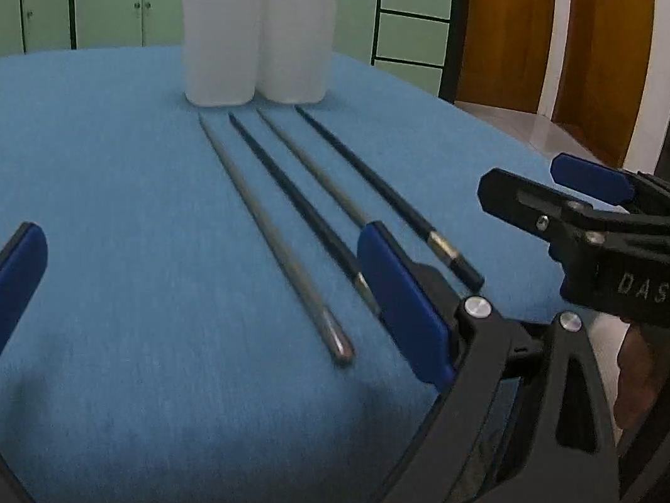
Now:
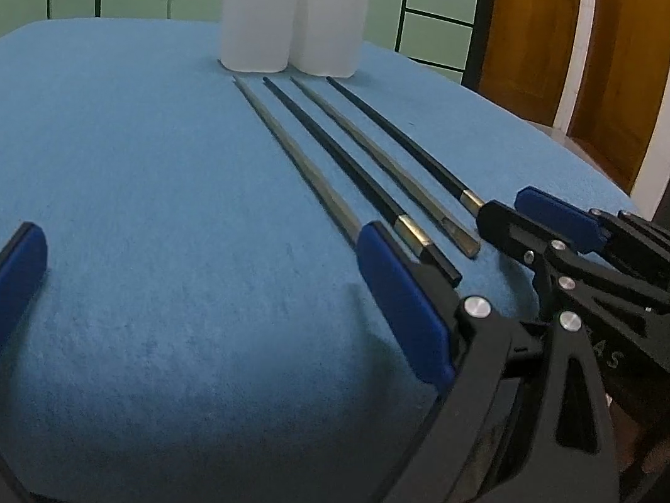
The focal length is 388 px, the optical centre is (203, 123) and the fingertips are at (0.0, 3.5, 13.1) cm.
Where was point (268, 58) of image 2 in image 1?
[234, 89]
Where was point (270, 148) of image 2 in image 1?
[228, 198]
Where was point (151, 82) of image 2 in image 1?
[113, 125]
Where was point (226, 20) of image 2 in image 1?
[188, 54]
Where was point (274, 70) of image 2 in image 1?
[240, 101]
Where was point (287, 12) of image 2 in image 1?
[250, 40]
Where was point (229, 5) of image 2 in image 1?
[191, 39]
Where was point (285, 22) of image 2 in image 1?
[249, 51]
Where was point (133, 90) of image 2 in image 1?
[95, 137]
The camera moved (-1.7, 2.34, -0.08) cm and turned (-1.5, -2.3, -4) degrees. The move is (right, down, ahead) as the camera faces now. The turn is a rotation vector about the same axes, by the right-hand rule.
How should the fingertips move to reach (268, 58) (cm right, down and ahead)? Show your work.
In image 1: (234, 89)
Lens distortion: too large to triangulate
Depth by eye ≈ 36.0 cm
Right of the camera ≈ 6.2 cm
Down from the camera ≈ -6.1 cm
From the fingertips = (right, down, depth) - fingertips = (6.2, -6.1, 36.0) - (0.0, 3.5, 13.1) = (6.2, -9.6, 22.9) cm
Between the fingers? no
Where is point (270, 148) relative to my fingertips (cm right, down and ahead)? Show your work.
In image 1: (228, 198)
Lens distortion: small
Without the rotation = (228, 198) rotated by (1.5, 2.3, 4) degrees = (239, 190)
Disparity in y = 190 - 148 = 42 px
Pixels from centre = 190 - 123 = 67 px
Depth = (focal length · move down - pixels from centre · move ahead) / disparity = (388 · 2.34 - 67 · (-0.08)) / 42 = (907.92 - (-5.36)) / 42 = 913.28 / 42 = 21.7 cm
Right of the camera = (x - centre x) · depth / focal length = (270 - 203) · 21.7 / 388 = 3.7 cm
Down from the camera = (y - centre y) · depth / focal length = (148 - 123) · 21.7 / 388 = 1.4 cm
From the fingertips = (right, down, depth) - fingertips = (3.7, 1.4, 21.7) - (0.0, 3.5, 13.1) = (3.7, -2.1, 8.6) cm
Between the fingers? no
